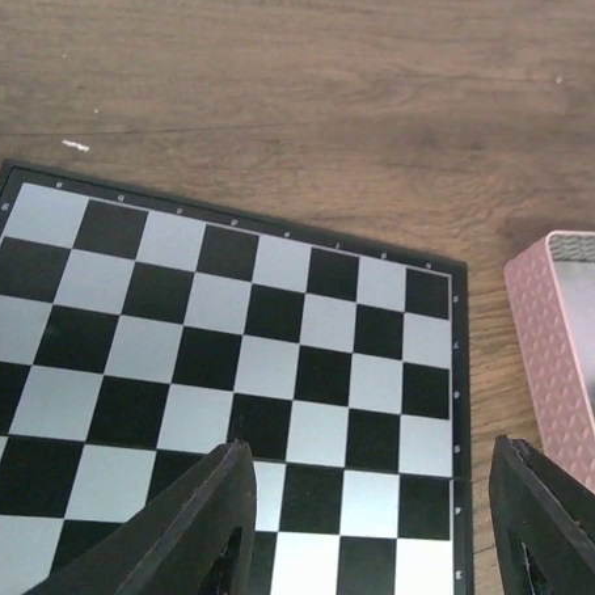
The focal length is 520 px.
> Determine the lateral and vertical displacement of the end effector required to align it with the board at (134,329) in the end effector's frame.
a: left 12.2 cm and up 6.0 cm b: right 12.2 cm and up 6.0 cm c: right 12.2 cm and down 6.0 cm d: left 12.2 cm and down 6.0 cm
d
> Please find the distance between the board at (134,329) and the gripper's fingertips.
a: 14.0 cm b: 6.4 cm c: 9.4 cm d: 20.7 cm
d
